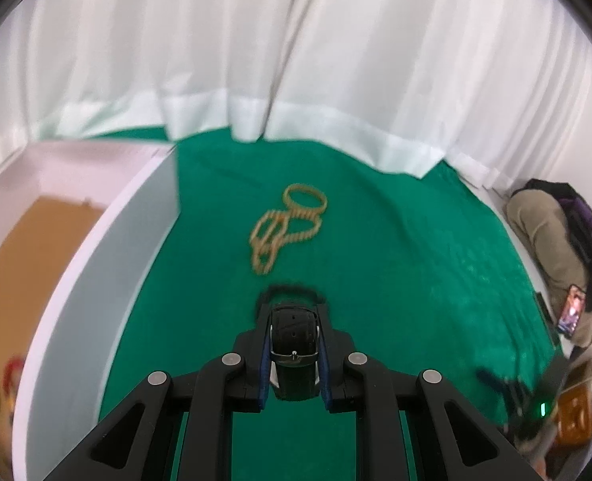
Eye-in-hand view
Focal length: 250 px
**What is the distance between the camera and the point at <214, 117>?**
18 inches

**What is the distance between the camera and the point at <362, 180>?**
17 inches

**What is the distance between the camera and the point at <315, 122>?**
19 inches

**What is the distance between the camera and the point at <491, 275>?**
14 inches

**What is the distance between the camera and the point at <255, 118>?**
17 inches

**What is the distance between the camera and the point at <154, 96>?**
15 inches

